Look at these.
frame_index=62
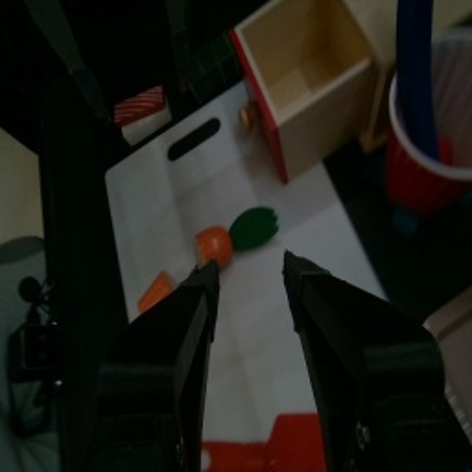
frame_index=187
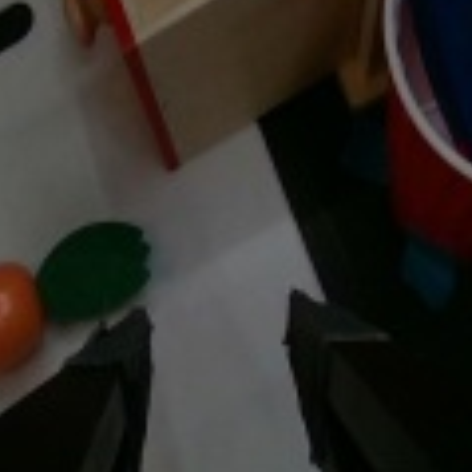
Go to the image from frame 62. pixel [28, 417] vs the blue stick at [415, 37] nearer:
the blue stick at [415, 37]
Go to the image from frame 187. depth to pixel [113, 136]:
33.0 centimeters
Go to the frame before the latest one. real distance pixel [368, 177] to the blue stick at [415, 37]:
13.0 centimeters
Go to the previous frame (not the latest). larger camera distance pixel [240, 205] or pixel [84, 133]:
pixel [84, 133]
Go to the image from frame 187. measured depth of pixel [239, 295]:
30.0 centimeters
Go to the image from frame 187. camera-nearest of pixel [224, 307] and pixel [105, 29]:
pixel [224, 307]
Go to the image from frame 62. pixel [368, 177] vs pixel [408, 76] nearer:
pixel [408, 76]
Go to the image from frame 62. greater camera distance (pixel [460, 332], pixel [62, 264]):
pixel [62, 264]
